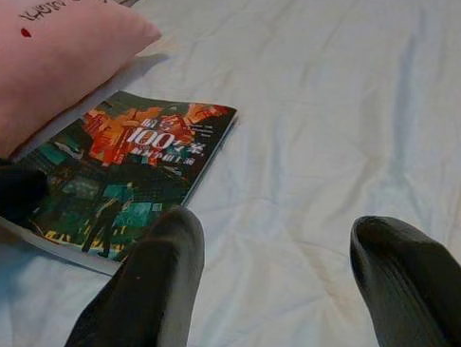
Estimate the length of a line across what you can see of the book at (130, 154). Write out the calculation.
Physical span ≈ 19.6 cm
Edge pixels: (35, 245), (185, 103)
Span in the image = √((185 − 35)² + (245 − 103)²) = 207 px
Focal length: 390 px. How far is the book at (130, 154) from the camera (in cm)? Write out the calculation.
Depth = focal length × physical span / span in the image = 390 × 19.6 / 207 = 36.9 cm
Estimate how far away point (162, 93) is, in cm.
46.9
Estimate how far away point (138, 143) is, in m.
0.365
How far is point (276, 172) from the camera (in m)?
0.339
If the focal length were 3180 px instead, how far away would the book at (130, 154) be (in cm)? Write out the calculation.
Depth = focal length × physical span / span in the image = 3180 × 19.6 / 207 = 301.1 cm
